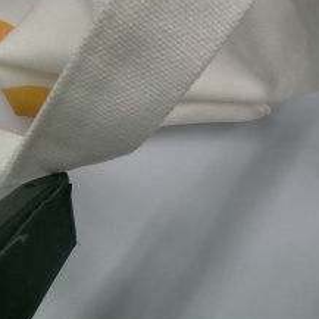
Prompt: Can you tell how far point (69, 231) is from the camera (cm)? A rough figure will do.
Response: 9 cm.

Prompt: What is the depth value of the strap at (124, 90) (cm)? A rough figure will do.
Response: 7 cm.

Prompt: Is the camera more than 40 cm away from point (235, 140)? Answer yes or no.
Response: No.

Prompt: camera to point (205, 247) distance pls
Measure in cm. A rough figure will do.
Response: 16 cm.

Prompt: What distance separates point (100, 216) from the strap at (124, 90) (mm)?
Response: 103 mm.

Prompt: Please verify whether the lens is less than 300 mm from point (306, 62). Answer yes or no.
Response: Yes.

